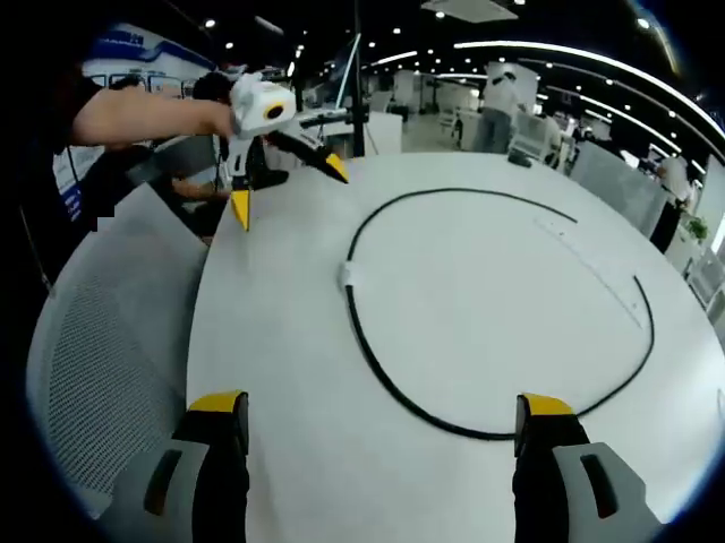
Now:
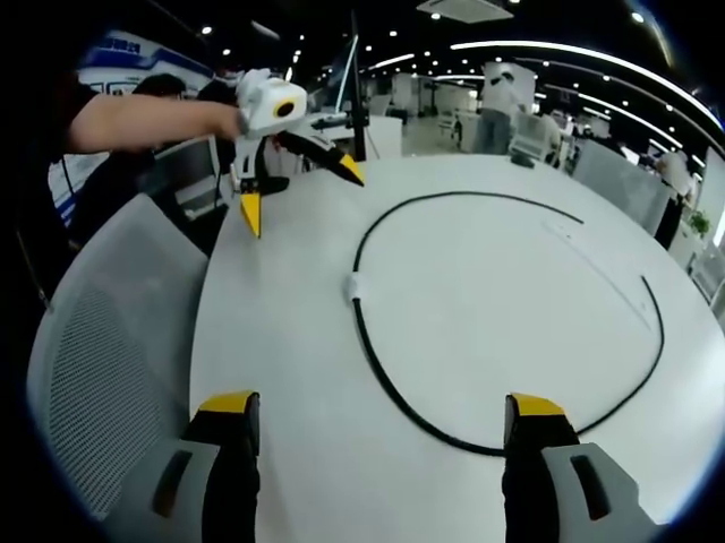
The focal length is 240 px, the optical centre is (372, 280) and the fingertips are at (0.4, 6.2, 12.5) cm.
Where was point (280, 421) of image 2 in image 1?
[272, 410]
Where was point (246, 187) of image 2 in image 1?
[237, 184]
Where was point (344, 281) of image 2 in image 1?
[338, 269]
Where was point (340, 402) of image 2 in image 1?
[332, 388]
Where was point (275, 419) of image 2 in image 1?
[265, 414]
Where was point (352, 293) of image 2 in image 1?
[345, 281]
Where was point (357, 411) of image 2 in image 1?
[350, 398]
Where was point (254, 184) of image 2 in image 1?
[244, 182]
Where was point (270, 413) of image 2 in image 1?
[258, 413]
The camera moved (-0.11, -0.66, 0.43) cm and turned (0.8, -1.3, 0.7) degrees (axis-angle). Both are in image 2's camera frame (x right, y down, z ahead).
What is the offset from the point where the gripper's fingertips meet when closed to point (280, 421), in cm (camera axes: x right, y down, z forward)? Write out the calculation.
Match in image 1: (272, 410)
Lens distortion: too large to triangulate
Estimated depth ≈ 15.4 cm
Right of the camera ≈ -7.2 cm
Down from the camera ≈ 11.0 cm
From the fingertips = (right, down, depth) - fingertips = (-7.2, 11.0, 15.4) - (0.4, 6.2, 12.5) = (-7.6, 4.8, 2.9) cm
Between the fingers? no
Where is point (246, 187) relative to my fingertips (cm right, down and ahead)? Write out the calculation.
Match in image 1: (237, 184)
Lens distortion: too large to triangulate
Estimated depth ≈ 22.4 cm
Right of the camera ≈ -13.9 cm
Down from the camera ≈ -10.4 cm
From the fingertips = (right, down, depth) - fingertips = (-13.9, -10.4, 22.4) - (0.4, 6.2, 12.5) = (-14.3, -16.6, 9.9) cm
Between the fingers? no
